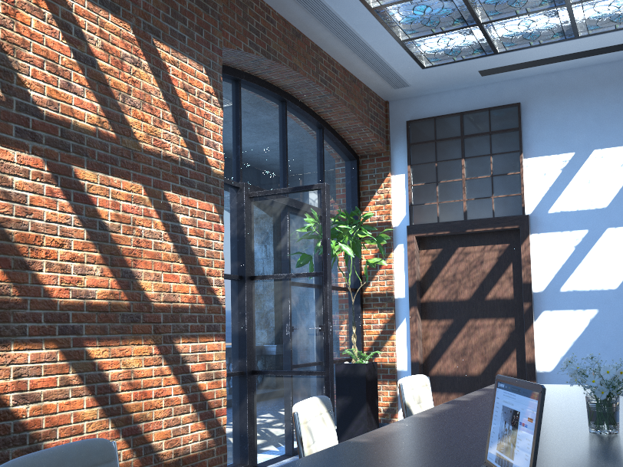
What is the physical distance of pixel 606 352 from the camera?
23.2 ft

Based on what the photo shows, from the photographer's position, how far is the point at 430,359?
7.94m

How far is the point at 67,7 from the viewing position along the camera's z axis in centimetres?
379

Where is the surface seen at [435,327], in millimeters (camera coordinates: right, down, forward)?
(1458, 1111, 7955)

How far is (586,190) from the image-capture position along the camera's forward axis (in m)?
7.35

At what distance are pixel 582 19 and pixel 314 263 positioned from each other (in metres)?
3.37

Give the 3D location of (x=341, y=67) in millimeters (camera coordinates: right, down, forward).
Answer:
(310, -1736, 7290)

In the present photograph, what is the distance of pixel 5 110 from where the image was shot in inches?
132

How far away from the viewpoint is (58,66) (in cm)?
370

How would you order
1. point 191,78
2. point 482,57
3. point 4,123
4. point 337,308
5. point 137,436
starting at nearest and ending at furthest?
1. point 4,123
2. point 137,436
3. point 191,78
4. point 482,57
5. point 337,308

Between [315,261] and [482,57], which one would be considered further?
[482,57]

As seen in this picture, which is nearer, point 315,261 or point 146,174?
point 146,174

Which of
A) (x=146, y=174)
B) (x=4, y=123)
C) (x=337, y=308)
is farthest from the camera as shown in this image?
(x=337, y=308)

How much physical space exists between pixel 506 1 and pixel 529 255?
2.73m

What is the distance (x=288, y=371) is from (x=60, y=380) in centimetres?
256

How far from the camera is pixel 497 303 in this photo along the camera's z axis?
302 inches

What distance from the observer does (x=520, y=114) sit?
7.69 meters

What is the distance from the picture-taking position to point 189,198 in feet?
15.2

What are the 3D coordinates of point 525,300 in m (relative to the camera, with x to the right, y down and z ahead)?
(2.33, 0.73, 7.40)

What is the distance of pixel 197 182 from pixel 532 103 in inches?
179

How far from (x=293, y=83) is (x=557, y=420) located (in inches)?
180

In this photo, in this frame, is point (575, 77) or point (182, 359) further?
point (575, 77)

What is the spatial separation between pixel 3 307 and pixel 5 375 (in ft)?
1.07
